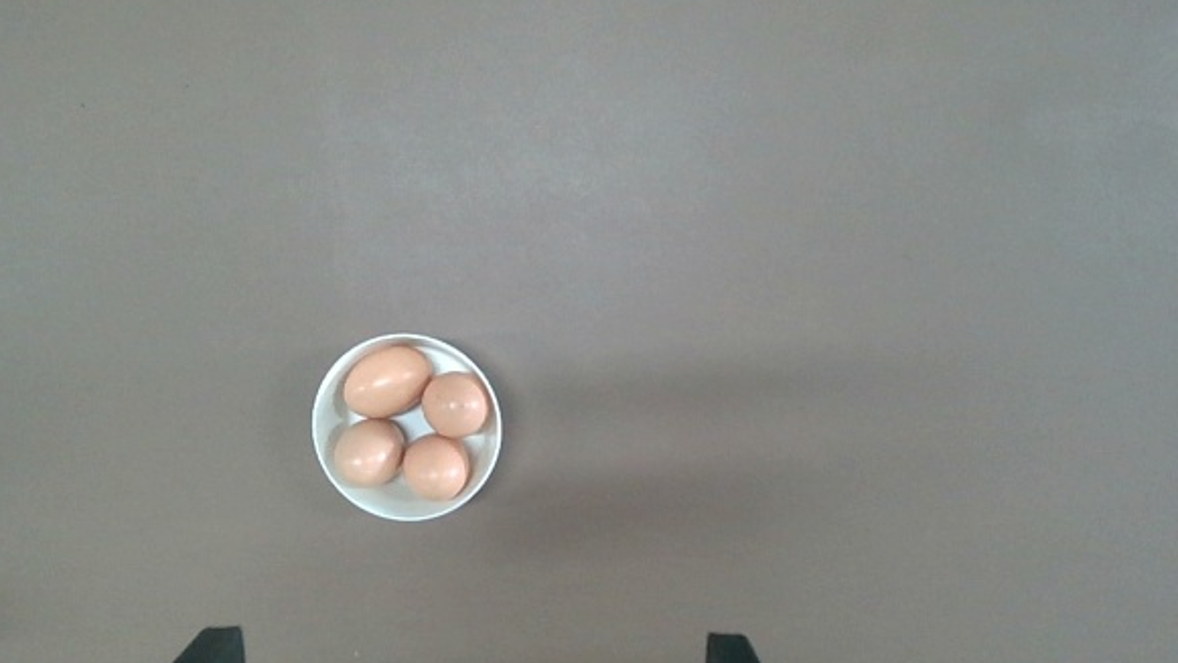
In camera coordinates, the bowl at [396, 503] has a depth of 503 mm.
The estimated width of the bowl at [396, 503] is 120 mm.
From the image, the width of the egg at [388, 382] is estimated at 44 mm.
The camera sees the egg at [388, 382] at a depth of 493 mm.
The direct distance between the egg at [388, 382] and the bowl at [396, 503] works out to 79 mm.
